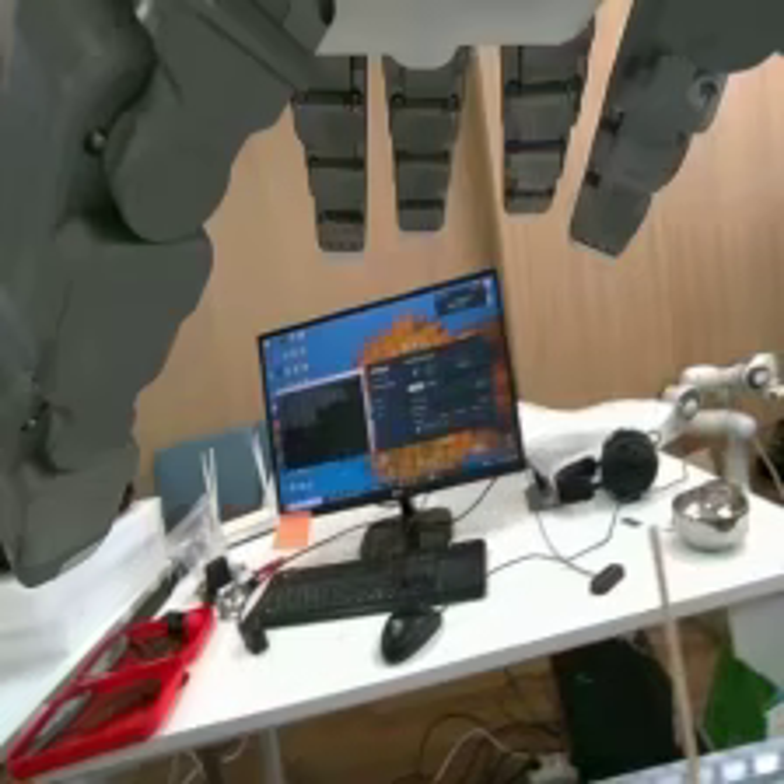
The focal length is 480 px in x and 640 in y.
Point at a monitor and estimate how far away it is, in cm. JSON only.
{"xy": [407, 397], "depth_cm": 103.6}
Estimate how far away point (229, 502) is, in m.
2.516
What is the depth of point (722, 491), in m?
0.785
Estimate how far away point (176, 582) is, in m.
1.230
